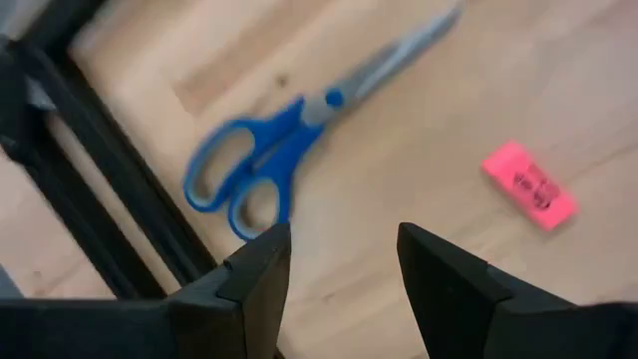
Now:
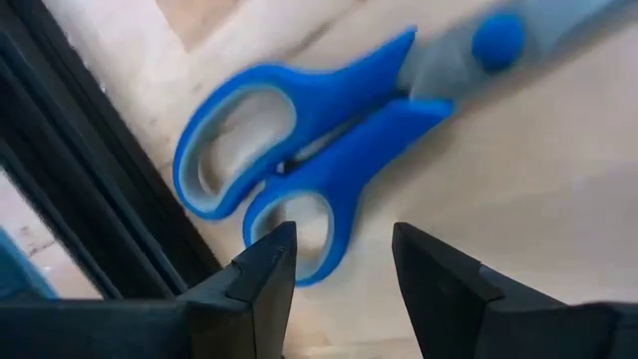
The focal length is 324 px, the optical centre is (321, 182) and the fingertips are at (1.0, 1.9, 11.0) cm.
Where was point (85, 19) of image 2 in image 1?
[130, 109]
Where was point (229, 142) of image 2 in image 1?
[219, 165]
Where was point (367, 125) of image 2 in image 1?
[290, 141]
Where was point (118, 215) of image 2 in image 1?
[139, 228]
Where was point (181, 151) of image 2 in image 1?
[191, 174]
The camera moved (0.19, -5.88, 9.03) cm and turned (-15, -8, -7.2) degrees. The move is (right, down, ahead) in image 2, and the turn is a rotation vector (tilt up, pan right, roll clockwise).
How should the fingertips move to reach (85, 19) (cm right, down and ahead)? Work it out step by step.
Match in image 1: (130, 109)
Lens distortion: small
Corrected for the turn = (130, 109) rotated by (15, 8, 7.2) degrees = (186, -1)
Disparity in x = 186 - 85 = 101 px
Pixels from centre = 186 - 321 = -135 px
Depth = (focal length × move right - pixels from centre × move ahead) / disparity = (324 × 0.19 - (-135) × 9.03) / 101 = (61.56 - (-1219.05)) / 101 = 1280.61 / 101 = 12.7 cm
Right of the camera ≈ -9.4 cm
Down from the camera ≈ -6.5 cm
Offset = (right, down, depth) - fingertips = (-9.4, -6.5, 12.7) - (1.0, 1.9, 11.0) = (-10.4, -8.4, 1.7) cm
Between the fingers? no
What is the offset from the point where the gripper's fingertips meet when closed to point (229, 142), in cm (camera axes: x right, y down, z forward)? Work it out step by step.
Match in image 1: (219, 165)
Lens distortion: small
Corrected for the turn = (219, 165) rotated by (15, 8, 7.2) degrees = (271, 69)
Disparity in y = 69 - 142 = -73 px
Pixels from centre = 69 - 182 = -113 px
Depth = (focal length × move down - pixels from centre × move ahead) / disparity = (324 × (-5.88) - (-113) × 9.03) / (-73) = (-1905.12 - (-1020.39)) / (-73) = -884.73 / (-73) = 12.1 cm
Right of the camera = (x - centre x) × depth / focal length = (229 - 321) × 12.1 / 324 = -3.4 cm
Down from the camera = (y - centre y) × depth / focal length = (142 - 182) × 12.1 / 324 = -1.5 cm
Offset = (right, down, depth) - fingertips = (-3.4, -1.5, 12.1) - (1.0, 1.9, 11.0) = (-4.4, -3.4, 1.1) cm
Between the fingers? no
